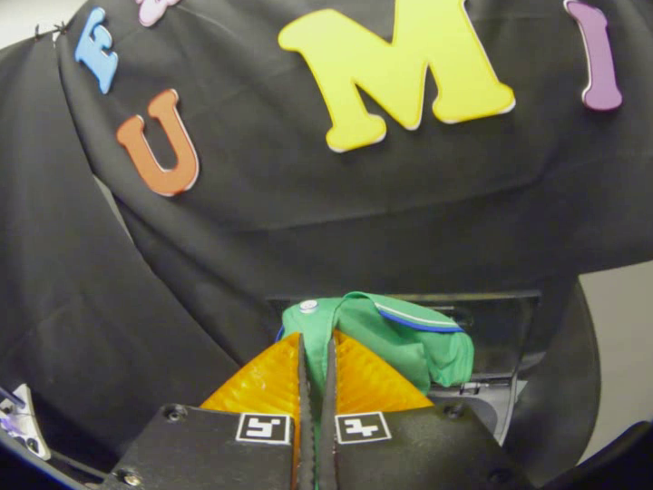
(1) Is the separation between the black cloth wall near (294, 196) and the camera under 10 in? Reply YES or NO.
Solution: NO.
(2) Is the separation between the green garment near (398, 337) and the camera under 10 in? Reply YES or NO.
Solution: YES.
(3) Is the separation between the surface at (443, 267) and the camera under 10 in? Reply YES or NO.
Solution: NO.
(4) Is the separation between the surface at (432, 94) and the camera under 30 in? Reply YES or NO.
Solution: YES.
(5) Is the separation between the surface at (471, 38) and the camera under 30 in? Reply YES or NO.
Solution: YES.
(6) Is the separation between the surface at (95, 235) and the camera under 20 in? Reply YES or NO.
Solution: NO.
